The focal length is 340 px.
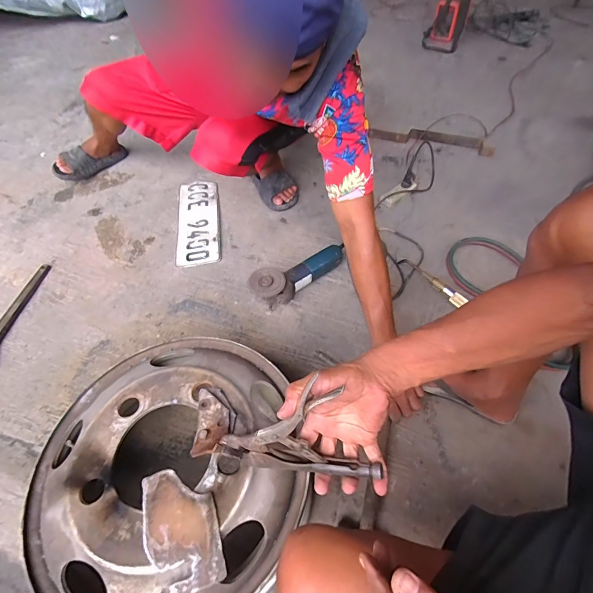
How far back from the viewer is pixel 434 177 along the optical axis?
1216 millimetres

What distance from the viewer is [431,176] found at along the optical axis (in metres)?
1.221

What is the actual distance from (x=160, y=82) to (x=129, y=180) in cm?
48.7

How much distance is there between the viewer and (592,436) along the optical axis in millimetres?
409

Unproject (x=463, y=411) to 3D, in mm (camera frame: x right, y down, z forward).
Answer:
(365, 251, 736)

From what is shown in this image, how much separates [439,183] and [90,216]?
124.8cm

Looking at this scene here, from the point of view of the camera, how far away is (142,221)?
1.164 metres

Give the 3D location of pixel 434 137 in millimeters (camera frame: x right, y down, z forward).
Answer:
(555, -641, 1358)

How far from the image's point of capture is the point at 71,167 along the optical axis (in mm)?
1248

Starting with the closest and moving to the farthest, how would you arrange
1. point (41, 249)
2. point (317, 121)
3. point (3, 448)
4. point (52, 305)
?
point (317, 121) → point (3, 448) → point (52, 305) → point (41, 249)

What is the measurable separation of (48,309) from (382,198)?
3.520 feet

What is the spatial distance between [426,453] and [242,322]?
0.524m

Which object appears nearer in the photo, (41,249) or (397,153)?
(41,249)

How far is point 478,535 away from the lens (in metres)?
0.390

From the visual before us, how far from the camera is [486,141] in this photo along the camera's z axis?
4.444 feet

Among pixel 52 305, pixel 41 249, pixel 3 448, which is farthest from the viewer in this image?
pixel 41 249

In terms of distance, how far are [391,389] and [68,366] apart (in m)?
0.826

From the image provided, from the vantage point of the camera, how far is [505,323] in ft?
1.152

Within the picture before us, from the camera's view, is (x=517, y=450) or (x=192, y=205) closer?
(x=517, y=450)

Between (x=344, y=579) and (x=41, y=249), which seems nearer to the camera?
(x=344, y=579)

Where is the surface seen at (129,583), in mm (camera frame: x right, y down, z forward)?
(-212, 363, 427)

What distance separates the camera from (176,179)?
4.175ft

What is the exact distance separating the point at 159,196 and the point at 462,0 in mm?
1944
